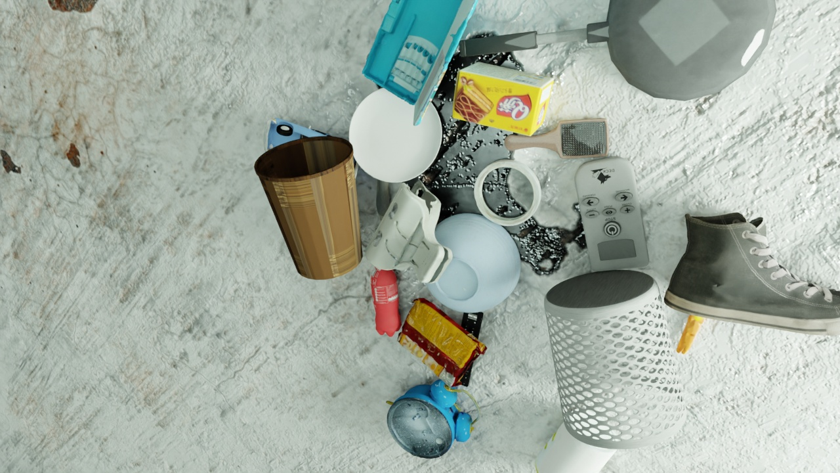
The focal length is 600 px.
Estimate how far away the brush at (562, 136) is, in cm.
78.5
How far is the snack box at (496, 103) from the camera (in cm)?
75.7
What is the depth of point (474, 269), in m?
0.831
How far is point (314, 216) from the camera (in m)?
0.775
